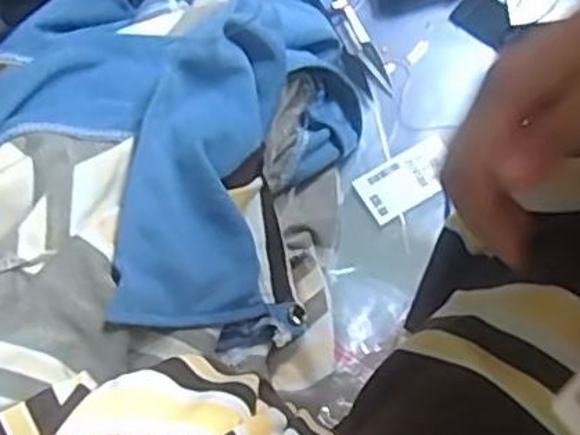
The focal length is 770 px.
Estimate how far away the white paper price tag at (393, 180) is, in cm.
50.1
